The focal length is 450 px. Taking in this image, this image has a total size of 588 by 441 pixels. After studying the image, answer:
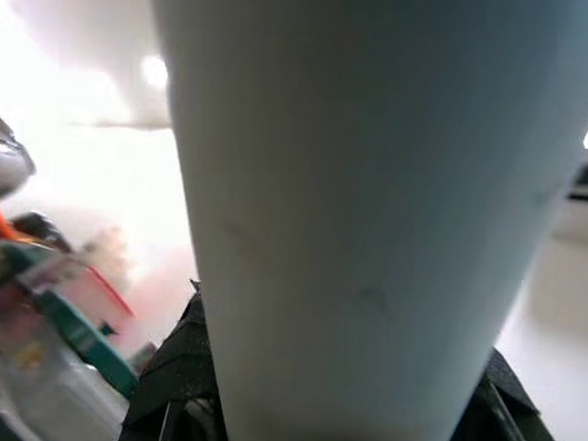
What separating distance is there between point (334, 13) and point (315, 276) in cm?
2.6

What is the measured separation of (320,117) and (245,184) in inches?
0.43

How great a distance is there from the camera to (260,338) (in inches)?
2.31

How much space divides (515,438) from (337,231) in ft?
0.139

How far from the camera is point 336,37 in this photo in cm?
3.9

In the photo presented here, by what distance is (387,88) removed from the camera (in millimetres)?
40

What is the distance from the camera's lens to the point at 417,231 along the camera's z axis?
46 mm

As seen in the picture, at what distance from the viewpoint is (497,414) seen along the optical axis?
0.065 metres

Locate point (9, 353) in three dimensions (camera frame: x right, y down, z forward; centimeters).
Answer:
(-61.8, 29.0, 95.6)

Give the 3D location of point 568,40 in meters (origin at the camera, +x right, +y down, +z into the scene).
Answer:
(0.026, -0.017, 0.044)

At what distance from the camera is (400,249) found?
0.047 meters

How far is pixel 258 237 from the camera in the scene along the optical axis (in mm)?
50

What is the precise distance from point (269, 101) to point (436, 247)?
22 millimetres

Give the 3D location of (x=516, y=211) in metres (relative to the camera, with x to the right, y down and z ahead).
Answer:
(0.025, -0.001, 0.052)

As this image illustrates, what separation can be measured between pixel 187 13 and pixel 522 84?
3.2cm

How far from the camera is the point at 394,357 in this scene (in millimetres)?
56

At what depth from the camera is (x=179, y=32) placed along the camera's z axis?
43mm

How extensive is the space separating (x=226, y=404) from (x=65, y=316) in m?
1.009
